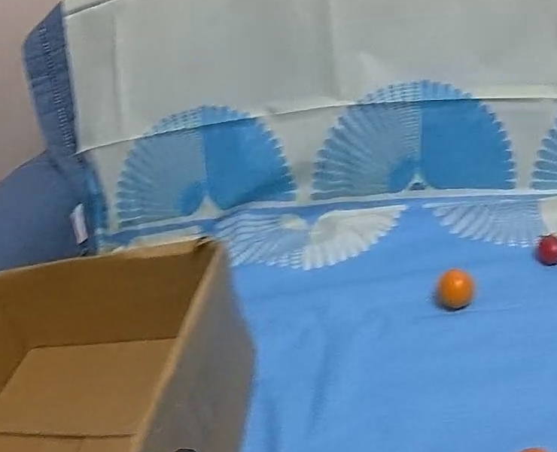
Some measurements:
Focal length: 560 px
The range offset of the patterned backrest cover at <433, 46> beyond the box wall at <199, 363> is 0.295 metres.
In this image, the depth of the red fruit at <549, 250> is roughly 0.553 metres.
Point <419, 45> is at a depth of 0.691 metres.
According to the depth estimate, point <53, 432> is 0.464 metres from the camera.
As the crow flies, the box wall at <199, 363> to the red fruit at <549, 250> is 0.387 metres.
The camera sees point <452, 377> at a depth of 0.449 metres.
